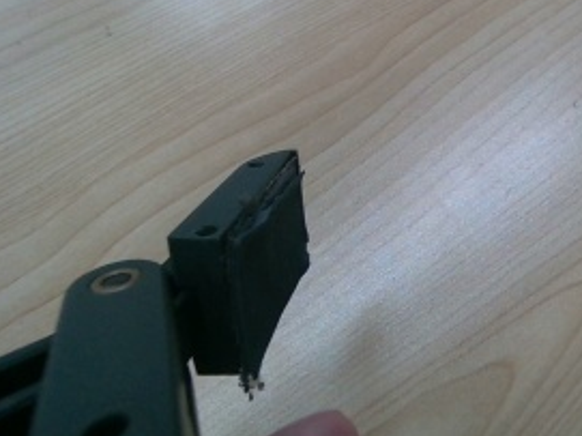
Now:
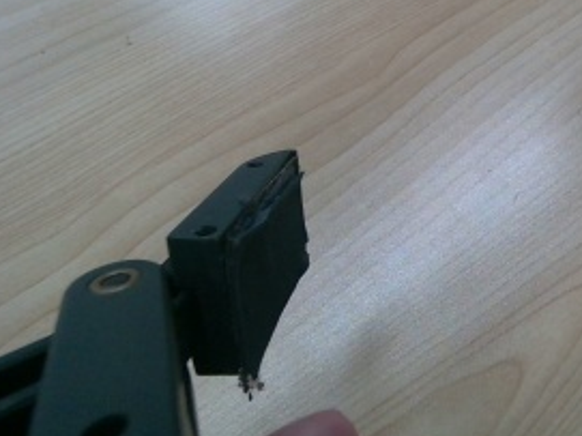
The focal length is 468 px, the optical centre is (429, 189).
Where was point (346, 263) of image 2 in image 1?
[332, 261]
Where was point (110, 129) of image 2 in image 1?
[89, 123]
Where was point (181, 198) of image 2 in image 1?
[161, 195]
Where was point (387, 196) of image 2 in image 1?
[375, 192]
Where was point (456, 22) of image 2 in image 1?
[448, 11]
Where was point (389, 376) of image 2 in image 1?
[375, 379]
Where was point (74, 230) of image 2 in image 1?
[50, 228]
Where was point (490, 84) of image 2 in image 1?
[483, 75]
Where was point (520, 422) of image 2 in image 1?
[511, 426]
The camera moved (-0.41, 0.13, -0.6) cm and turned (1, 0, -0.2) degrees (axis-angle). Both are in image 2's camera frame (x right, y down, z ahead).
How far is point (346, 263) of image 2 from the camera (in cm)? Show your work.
In image 1: (332, 261)
Lens distortion: small
With the camera's turn undone = (332, 261) rotated by (-1, 0, 0.2) degrees = (331, 269)
Parallax in x = 331 − 346 = -15 px
Pixels from centre = 331 − 429 = -98 px
Depth = (focal length × move right − pixels from centre × move ahead) ÷ parallax = (468 × (-0.41) − (-98) × (-0.6)) ÷ (-15) = (-191.88 − 58.8) ÷ (-15) = -250.68 ÷ (-15) = 16.7 cm
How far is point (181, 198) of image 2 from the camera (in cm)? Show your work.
In image 1: (161, 195)
Lens distortion: small
With the camera's turn undone = (161, 195) rotated by (-1, 0, 0.2) degrees = (161, 202)
Parallax in x = 161 − 181 = -20 px
Pixels from centre = 161 − 429 = -268 px
Depth = (focal length × move right − pixels from centre × move ahead) ÷ parallax = (468 × (-0.41) − (-268) × (-0.6)) ÷ (-20) = (-191.88 − 160.8) ÷ (-20) = -352.68 ÷ (-20) = 17.6 cm
